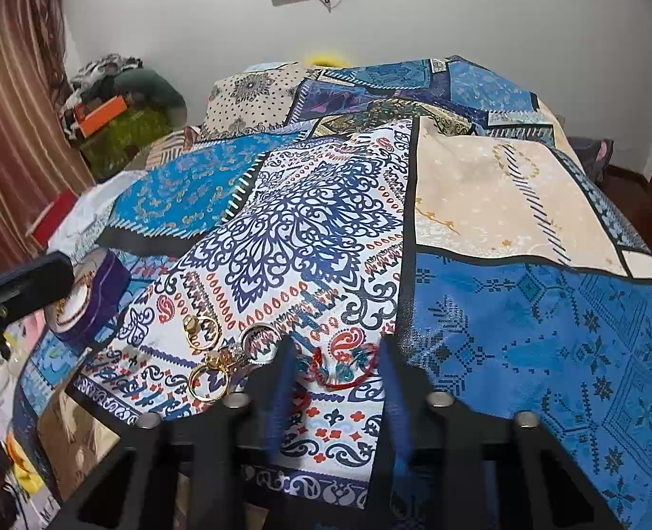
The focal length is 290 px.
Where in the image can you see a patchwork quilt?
[509, 320]

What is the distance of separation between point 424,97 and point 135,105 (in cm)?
152.7

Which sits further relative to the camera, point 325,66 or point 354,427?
point 325,66

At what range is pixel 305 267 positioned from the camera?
149 mm

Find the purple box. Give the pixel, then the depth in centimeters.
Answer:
(99, 301), 18.5 centimeters

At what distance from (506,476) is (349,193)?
0.556ft

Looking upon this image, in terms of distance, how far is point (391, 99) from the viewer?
42.7 cm

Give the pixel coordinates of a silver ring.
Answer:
[259,337]

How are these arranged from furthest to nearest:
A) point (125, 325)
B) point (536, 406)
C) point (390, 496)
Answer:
1. point (125, 325)
2. point (536, 406)
3. point (390, 496)

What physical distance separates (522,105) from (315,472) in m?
0.691

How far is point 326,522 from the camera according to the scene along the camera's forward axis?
0.060m

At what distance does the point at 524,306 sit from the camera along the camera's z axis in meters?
0.118

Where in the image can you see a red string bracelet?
[342, 370]

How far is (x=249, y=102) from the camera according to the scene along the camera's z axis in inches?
21.71

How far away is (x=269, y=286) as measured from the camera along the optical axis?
146 mm

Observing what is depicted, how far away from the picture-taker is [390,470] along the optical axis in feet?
0.241

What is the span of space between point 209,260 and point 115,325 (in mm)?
83

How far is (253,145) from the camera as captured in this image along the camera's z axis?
0.409 metres

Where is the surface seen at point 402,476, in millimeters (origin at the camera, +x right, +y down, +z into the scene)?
(23, 65, 71)

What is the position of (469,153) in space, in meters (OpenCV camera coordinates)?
(0.130, -0.102, 0.232)

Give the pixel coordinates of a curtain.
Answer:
(4, 148)

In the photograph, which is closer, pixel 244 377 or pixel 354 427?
pixel 354 427
